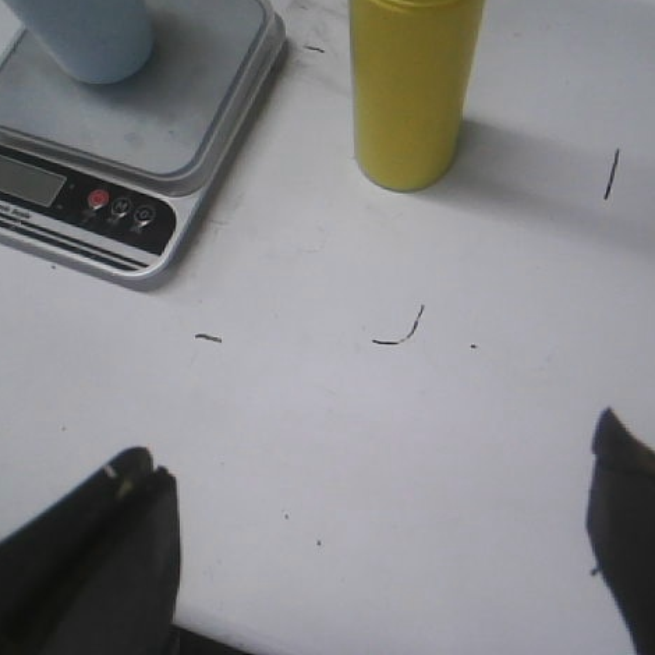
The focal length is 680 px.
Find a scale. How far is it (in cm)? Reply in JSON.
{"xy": [88, 174], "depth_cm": 39.7}
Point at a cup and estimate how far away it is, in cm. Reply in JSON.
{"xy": [95, 28], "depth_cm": 35.5}
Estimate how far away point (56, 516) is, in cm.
8.9
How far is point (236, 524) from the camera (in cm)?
34.5
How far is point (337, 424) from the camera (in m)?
0.365
